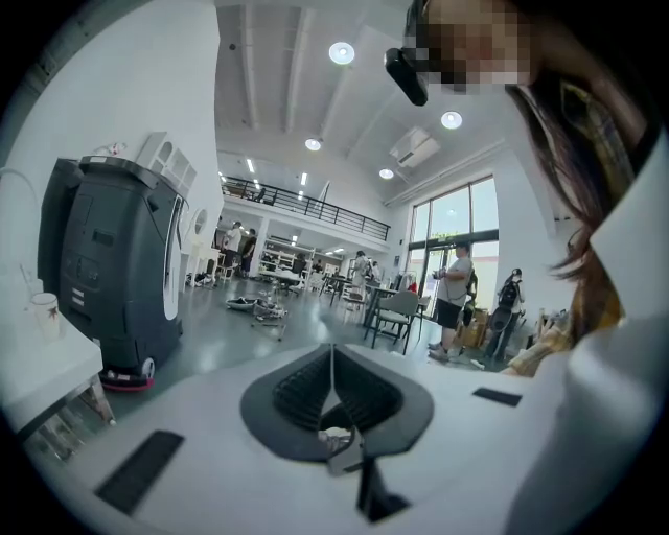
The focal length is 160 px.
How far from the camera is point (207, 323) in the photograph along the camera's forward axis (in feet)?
4.223

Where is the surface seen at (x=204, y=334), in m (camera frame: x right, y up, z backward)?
(-1.096, -0.592, -1.075)

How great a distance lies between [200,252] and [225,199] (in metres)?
3.537

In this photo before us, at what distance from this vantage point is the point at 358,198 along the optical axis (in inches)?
247.54

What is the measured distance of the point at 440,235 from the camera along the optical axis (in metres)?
4.437

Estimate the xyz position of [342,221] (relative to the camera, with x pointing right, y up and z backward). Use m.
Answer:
(0.422, 1.824, -6.158)

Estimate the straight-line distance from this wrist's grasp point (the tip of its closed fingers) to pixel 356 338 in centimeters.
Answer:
215.9

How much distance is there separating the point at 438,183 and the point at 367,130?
9.480ft

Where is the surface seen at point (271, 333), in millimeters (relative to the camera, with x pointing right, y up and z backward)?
(-649, -727, -1556)

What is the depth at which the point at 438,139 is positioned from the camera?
3.319m

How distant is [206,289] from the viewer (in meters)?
2.343

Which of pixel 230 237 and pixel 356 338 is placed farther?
pixel 230 237

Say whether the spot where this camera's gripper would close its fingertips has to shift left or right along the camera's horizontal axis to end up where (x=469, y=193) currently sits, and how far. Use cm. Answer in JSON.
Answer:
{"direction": "right", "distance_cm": 405.2}

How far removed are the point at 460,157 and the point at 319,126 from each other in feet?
15.613

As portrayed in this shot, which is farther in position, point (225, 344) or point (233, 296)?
point (233, 296)

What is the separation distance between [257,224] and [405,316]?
572.6 centimetres

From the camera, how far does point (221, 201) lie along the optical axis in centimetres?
320.5

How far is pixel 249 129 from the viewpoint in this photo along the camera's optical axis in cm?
457.6

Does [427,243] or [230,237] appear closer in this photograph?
[230,237]

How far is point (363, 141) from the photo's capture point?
4632 millimetres

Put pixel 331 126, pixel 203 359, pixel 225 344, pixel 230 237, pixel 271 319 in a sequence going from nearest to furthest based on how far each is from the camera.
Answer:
pixel 203 359
pixel 225 344
pixel 271 319
pixel 230 237
pixel 331 126

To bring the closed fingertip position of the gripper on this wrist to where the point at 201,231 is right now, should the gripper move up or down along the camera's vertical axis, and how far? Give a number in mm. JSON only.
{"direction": "up", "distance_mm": 783}

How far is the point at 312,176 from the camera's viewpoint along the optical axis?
6104 mm

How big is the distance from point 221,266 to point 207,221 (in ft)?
3.730

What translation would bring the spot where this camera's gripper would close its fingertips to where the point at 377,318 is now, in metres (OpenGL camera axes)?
(0.539, -0.564, -1.670)

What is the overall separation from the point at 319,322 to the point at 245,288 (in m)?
2.034

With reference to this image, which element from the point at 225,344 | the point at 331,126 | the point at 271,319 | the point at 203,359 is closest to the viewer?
the point at 203,359
